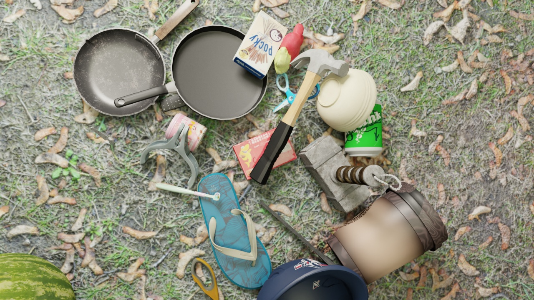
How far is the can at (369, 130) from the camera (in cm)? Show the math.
Edge pixels: (376, 99), (376, 156)
Real size across the line of sight ≈ 13.6 cm
Size in pixels = 156 - 99 = 57 px
Focal length ≈ 380 px
Depth = focal length * real size / size in pixels = 380 * 13.6 / 57 = 90.7 cm
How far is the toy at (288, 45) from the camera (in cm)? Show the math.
Edge pixels: (301, 23), (278, 74)
Real size across the line of sight ≈ 13.2 cm
Size in pixels = sqrt((301 - 278)^2 + (74 - 23)^2) = 56 px
Depth = focal length * real size / size in pixels = 380 * 13.2 / 56 = 89.6 cm
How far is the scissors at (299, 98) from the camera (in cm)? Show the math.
Edge pixels: (314, 73), (287, 124)
Real size across the line of sight ≈ 13.9 cm
Size in pixels = sqrt((314 - 287)^2 + (124 - 73)^2) = 58 px
Depth = focal length * real size / size in pixels = 380 * 13.9 / 58 = 91.1 cm
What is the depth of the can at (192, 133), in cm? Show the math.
Edge pixels: (169, 123), (201, 140)
Real size across the line of sight ≈ 8.3 cm
Size in pixels = sqrt((201 - 169)^2 + (140 - 123)^2) = 36 px
Depth = focal length * real size / size in pixels = 380 * 8.3 / 36 = 87.6 cm
